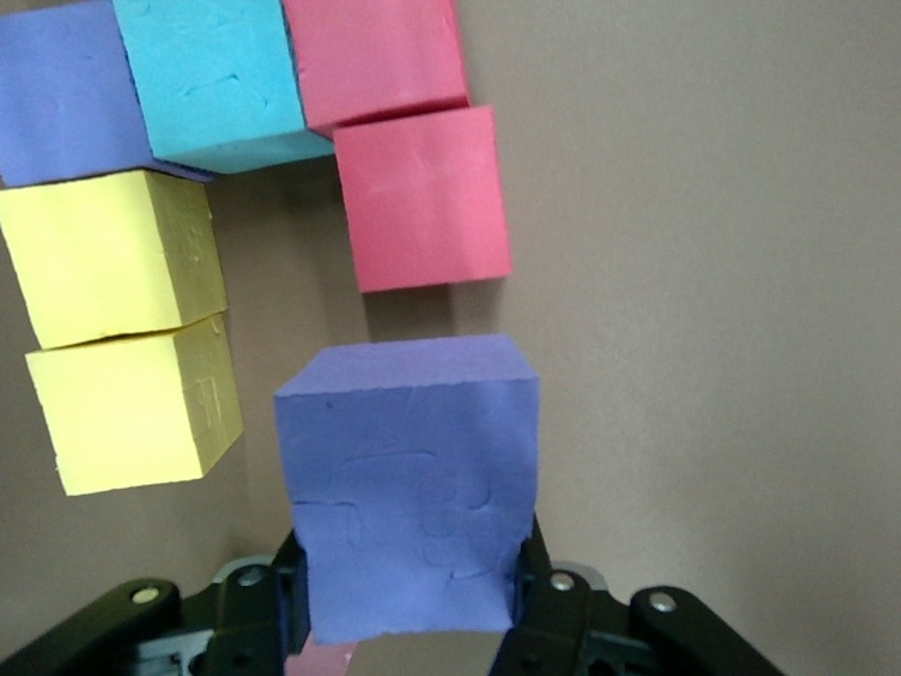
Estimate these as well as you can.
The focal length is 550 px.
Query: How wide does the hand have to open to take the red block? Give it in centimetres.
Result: The real width of the red block is roughly 5.8 cm.
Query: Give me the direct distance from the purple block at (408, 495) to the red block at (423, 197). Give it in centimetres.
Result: Going straight from the purple block to the red block covers 11.6 cm.
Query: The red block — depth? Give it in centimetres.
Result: The distance between the lens and the red block is 19.9 cm.
